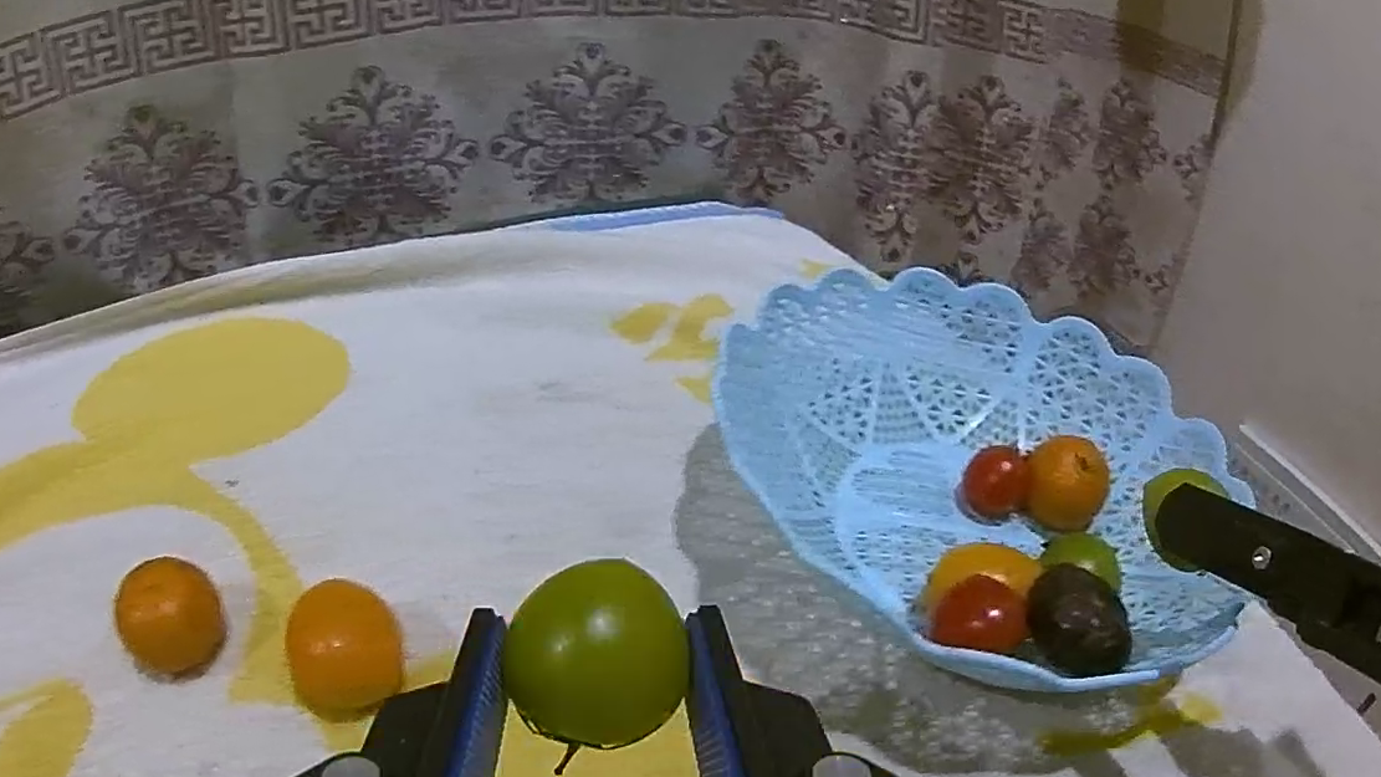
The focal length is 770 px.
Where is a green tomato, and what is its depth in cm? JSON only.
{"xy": [592, 666], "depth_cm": 10.8}
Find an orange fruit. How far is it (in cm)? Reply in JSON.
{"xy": [164, 611], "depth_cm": 21.1}
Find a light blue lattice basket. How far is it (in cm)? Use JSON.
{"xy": [862, 392], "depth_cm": 31.6}
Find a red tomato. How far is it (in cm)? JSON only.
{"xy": [978, 611], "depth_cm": 19.1}
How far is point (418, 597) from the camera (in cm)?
25.4
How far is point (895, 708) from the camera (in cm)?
21.2
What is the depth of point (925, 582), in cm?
22.8
